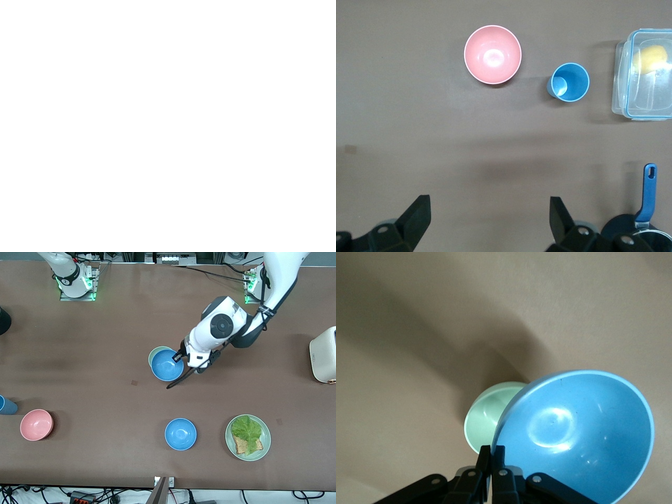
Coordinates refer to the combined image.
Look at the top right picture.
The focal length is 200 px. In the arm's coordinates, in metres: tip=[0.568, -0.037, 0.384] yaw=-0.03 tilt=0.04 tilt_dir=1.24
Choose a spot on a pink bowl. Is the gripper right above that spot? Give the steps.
Pink bowl: at (492, 54)
Where the gripper would land: (498, 138)
Gap right in the image: about -0.011 m
Gap up in the image: about 0.217 m
Image right, in the arm's axes = (cos(yaw), sin(yaw)) = (cos(-0.03), sin(-0.03)) = (1.000, -0.030)
Image up, in the arm's axes = (-sin(yaw), cos(yaw)) = (0.030, 1.000)
Move = gap right * image right + gap up * image up = -0.011 * (1.000, -0.030) + 0.217 * (0.030, 1.000) = (-0.004, 0.217) m
Target = tip + move = (0.568, -0.037) + (-0.004, 0.217) = (0.564, 0.180) m
Distance to move = sqrt((-0.004)^2 + 0.217^2) = 0.217 m
Lined up (within 0.02 m)? 0.217 >= 0.02, so no
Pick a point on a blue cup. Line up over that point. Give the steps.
Blue cup: at (569, 82)
Where the gripper would land: (498, 138)
Gap right in the image: about 0.185 m
Gap up in the image: about 0.143 m
Image right, in the arm's axes = (cos(yaw), sin(yaw)) = (cos(-0.03), sin(-0.03)) = (1.000, -0.030)
Image up, in the arm's axes = (-sin(yaw), cos(yaw)) = (0.030, 1.000)
Move = gap right * image right + gap up * image up = 0.185 * (1.000, -0.030) + 0.143 * (0.030, 1.000) = (0.189, 0.137) m
Target = tip + move = (0.568, -0.037) + (0.189, 0.137) = (0.757, 0.100) m
Distance to move = sqrt(0.189^2 + 0.137^2) = 0.233 m
Already lined up (within 0.02 m)? 0.233 >= 0.02, so no
